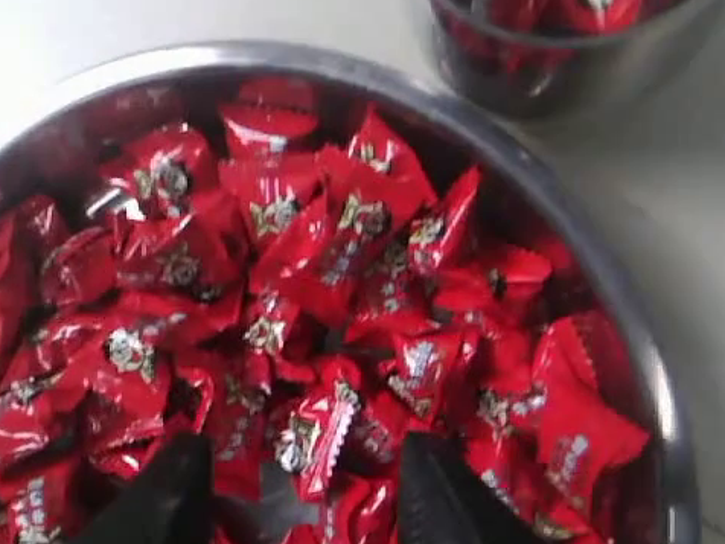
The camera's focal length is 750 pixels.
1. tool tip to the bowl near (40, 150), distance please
14.8cm
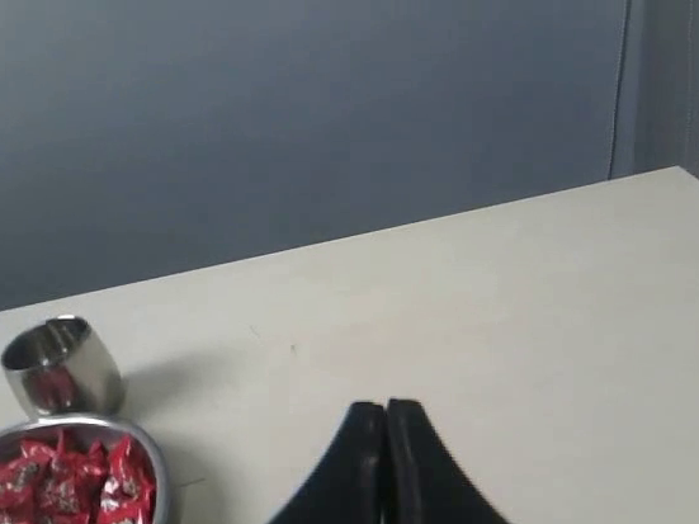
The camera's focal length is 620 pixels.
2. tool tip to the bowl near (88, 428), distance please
42.3cm
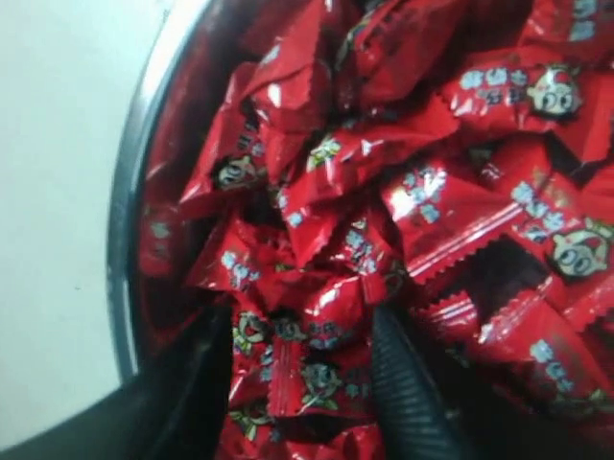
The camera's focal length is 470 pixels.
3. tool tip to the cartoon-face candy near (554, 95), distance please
8.0cm
